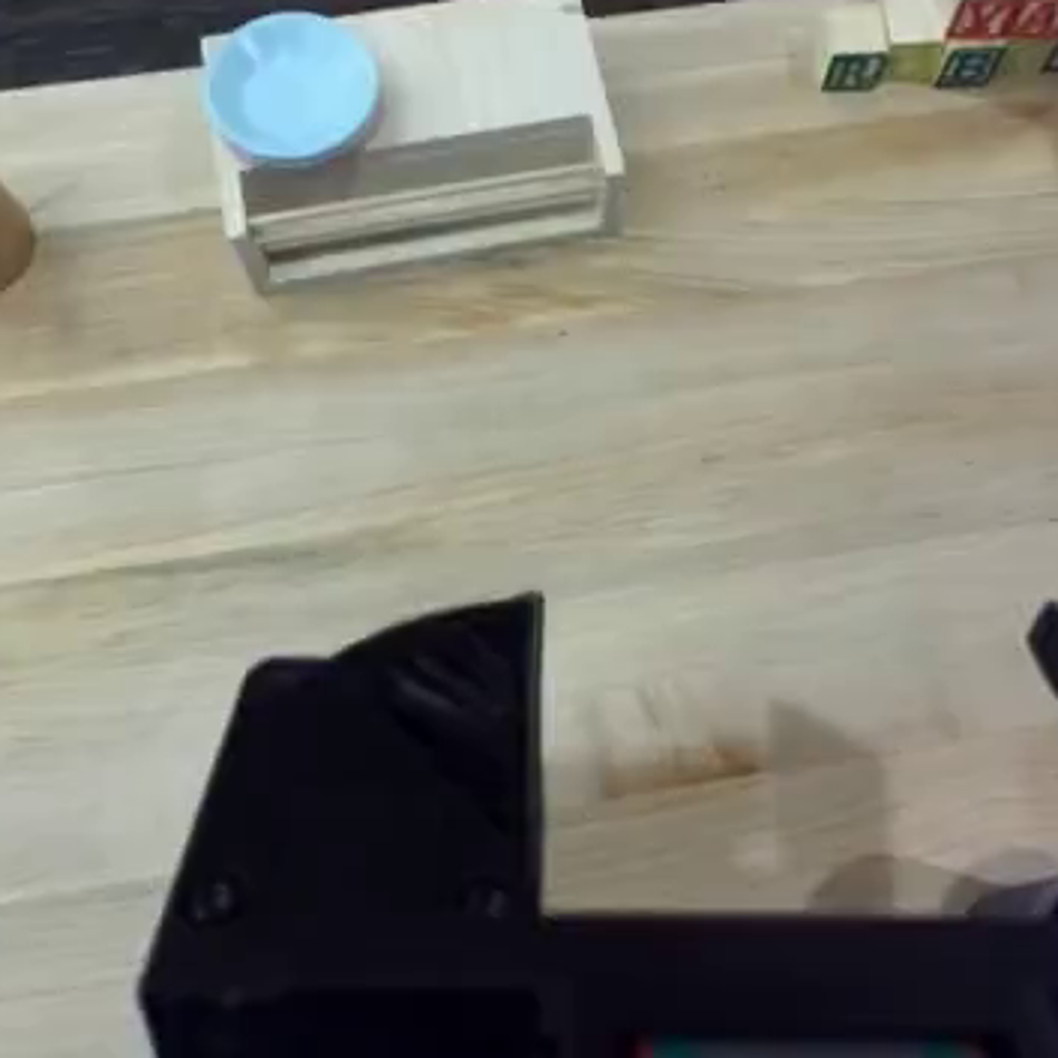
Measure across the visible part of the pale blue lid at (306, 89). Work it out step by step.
True size ≈ 8.1 cm
Endpoints: (205, 89), (382, 89)
Size in pixels = 382 - 205 = 177 px
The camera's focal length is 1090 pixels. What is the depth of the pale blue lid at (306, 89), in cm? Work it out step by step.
Depth = focal length * true size / size in pixels = 1090 * 8.1 / 177 = 49.9 cm
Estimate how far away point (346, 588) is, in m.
0.50
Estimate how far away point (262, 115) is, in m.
0.50
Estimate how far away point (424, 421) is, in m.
0.52
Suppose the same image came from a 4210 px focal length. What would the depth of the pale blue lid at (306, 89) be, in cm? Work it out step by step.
Depth = focal length * true size / size in pixels = 4210 * 8.1 / 177 = 192.7 cm
